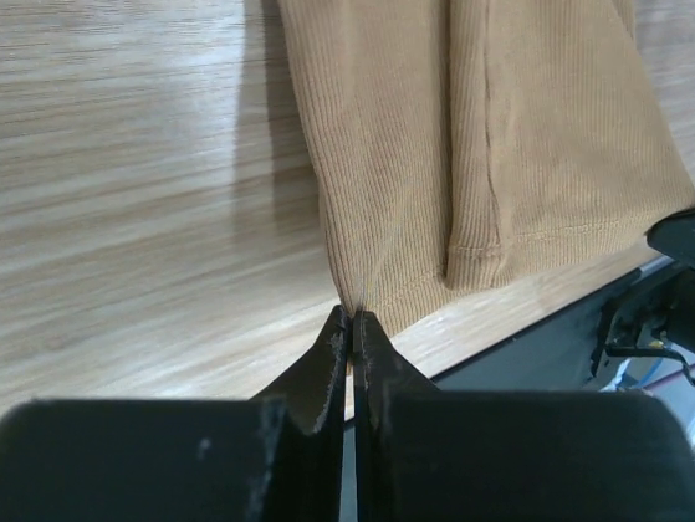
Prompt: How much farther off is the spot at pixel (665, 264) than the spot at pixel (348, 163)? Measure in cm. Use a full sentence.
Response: The depth gap between the spot at pixel (348, 163) and the farther spot at pixel (665, 264) is 20.8cm.

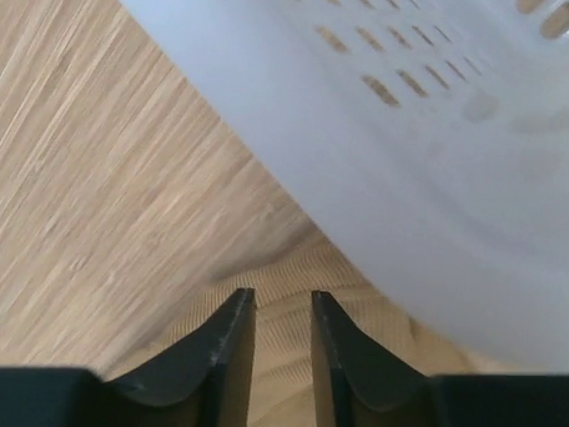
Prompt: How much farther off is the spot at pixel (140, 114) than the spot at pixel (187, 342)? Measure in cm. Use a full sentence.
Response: The depth gap between the spot at pixel (187, 342) and the farther spot at pixel (140, 114) is 10.1cm.

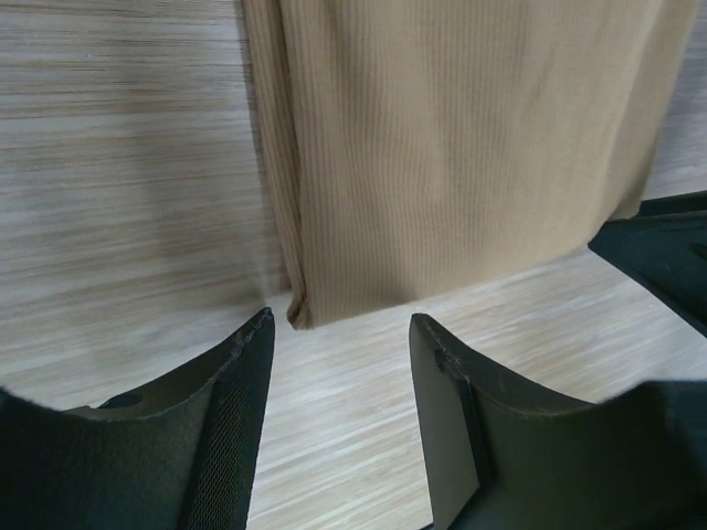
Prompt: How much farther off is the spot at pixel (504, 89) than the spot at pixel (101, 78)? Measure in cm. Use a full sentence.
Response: The depth gap between the spot at pixel (101, 78) and the farther spot at pixel (504, 89) is 2.8cm.

